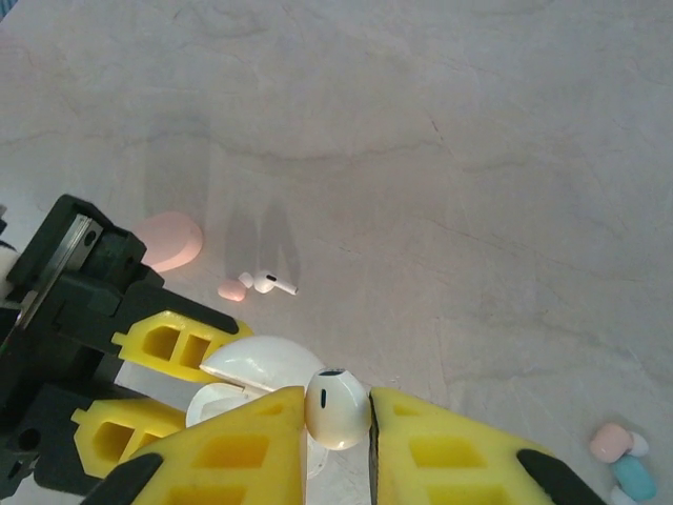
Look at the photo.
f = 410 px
Determine the physical width of the white earbud at column 338, row 407. Measure in centimetres. Reply in plain English.
=> The white earbud at column 338, row 407 is roughly 1.3 centimeters across.
Let me know the depth of the white earbud at column 338, row 407. Measure in centimetres. Reply in plain English.
=> Judging by eye, the white earbud at column 338, row 407 is 8.0 centimeters from the camera.
